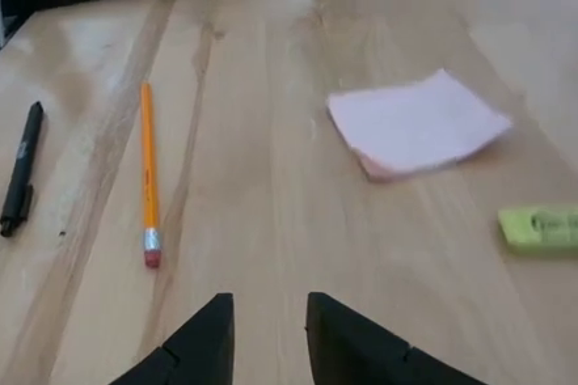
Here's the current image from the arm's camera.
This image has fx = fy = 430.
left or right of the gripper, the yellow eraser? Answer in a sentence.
Horizontally, the yellow eraser is offset from the gripper to the right.
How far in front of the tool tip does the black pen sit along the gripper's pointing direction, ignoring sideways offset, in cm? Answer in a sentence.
In the gripper's forward direction, the gap from the tips to the black pen measures 17.1 cm.
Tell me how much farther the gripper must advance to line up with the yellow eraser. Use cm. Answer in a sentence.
Counting only the direction the gripper points, the yellow eraser is ahead of the jaw tips by 6.5 cm.
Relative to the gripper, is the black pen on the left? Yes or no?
yes
